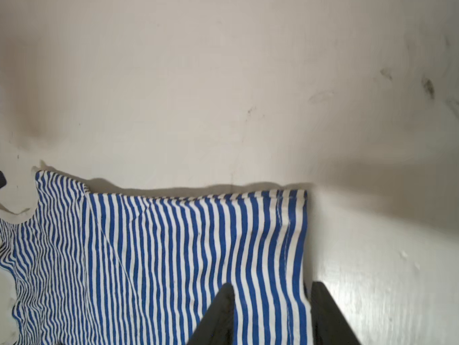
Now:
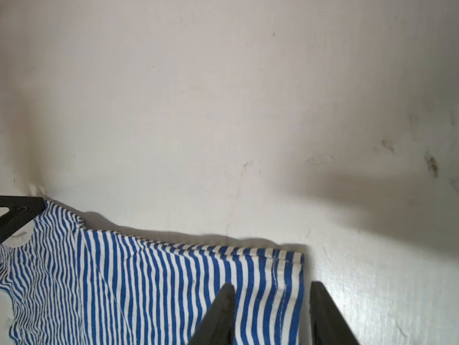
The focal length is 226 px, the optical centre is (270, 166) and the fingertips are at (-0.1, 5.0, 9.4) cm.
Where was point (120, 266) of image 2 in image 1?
[125, 228]
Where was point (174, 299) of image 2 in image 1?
[179, 254]
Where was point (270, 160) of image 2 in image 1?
[274, 103]
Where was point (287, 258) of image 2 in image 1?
[291, 195]
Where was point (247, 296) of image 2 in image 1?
[252, 238]
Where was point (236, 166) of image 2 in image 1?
[240, 114]
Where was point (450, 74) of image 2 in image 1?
out of view
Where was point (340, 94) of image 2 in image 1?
[341, 30]
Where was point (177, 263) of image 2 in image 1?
[183, 216]
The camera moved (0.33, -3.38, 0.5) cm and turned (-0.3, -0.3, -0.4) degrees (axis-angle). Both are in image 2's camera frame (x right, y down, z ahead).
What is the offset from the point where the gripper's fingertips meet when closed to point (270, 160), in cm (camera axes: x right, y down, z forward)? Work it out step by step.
In image 1: (274, 103)
Lens distortion: small
Without the rotation = (274, 103) rotated by (0.3, 0.3, 0.4) degrees = (276, 102)
Disparity in y = 102 − 160 = -58 px
Pixels from centre = 102 − 166 = -64 px
Depth = (focal length × move down − pixels from centre × move ahead) ÷ disparity = (226 × (-3.38) − (-64) × 0.5) ÷ (-58) = (-763.88 − (-32)) ÷ (-58) = -731.88 ÷ (-58) = 12.6 cm
Right of the camera = (x − centre x) × depth ÷ focal length = (270 − 270) × 12.6 ÷ 226 = 0.0 cm
Down from the camera = (y − centre y) × depth ÷ focal length = (160 − 166) × 12.6 ÷ 226 = -0.3 cm
Offset = (right, down, depth) − fingertips = (0.0, -0.3, 12.6) − (-0.1, 5.0, 9.4) = (0.1, -5.3, 3.2) cm
If I closed now, would that point be between the fingertips? no
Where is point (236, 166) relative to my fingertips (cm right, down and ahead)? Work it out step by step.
In image 1: (240, 114)
Lens distortion: small
Without the rotation = (240, 114) rotated by (0.3, 0.3, 0.4) degrees = (242, 113)
Disparity in y = 113 − 166 = -53 px
Pixels from centre = 113 − 166 = -53 px
Depth = (focal length × move down − pixels from centre × move ahead) ÷ disparity = (226 × (-3.38) − (-53) × 0.5) ÷ (-53) = (-763.88 − (-26.5)) ÷ (-53) = -737.38 ÷ (-53) = 13.9 cm
Right of the camera = (x − centre x) × depth ÷ focal length = (236 − 270) × 13.9 ÷ 226 = -2.1 cm
Down from the camera = (y − centre y) × depth ÷ focal length = (166 − 166) × 13.9 ÷ 226 = 0.0 cm
Offset = (right, down, depth) − fingertips = (-2.1, 0.0, 13.9) − (-0.1, 5.0, 9.4) = (-2.0, -5.0, 4.5) cm
If I closed now, would that point be between the fingertips? no
